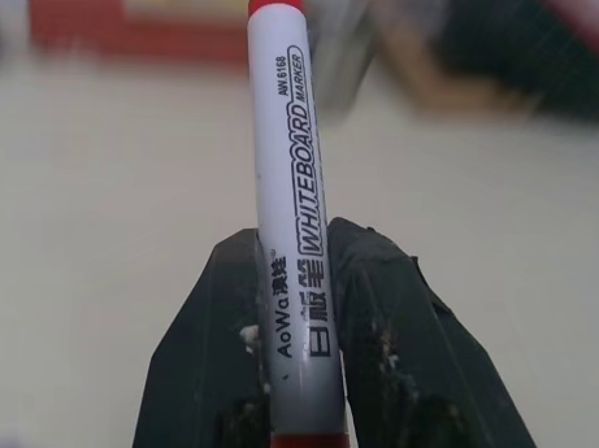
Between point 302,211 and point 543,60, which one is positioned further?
point 543,60

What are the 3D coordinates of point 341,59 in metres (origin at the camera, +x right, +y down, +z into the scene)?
(0.029, -0.118, 0.368)

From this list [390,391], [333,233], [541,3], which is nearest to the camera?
[390,391]

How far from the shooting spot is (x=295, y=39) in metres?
0.109

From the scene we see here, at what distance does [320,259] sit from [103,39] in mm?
342

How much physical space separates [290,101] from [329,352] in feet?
0.163

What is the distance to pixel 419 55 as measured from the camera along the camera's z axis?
0.487m

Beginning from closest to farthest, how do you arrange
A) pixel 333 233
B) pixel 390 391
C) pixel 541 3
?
pixel 390 391, pixel 333 233, pixel 541 3

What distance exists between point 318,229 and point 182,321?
3.3cm

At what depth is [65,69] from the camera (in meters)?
0.388

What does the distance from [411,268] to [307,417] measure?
0.092ft

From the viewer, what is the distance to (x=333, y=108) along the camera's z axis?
0.397m

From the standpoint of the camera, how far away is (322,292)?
0.089 m

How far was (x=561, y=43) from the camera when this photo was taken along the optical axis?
0.423 meters

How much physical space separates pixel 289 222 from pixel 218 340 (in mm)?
33

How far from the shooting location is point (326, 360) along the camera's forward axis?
0.085 meters

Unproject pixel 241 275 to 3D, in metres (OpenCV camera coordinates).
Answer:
(-0.009, 0.008, 0.079)

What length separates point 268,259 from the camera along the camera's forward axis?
9.1 cm

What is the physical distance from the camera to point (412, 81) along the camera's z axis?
18.55 inches

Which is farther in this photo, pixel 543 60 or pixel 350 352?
pixel 543 60

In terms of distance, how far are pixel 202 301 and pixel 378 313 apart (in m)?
0.024

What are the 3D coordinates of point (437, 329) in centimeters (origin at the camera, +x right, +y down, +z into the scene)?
(1.7, 1.3, 6.8)
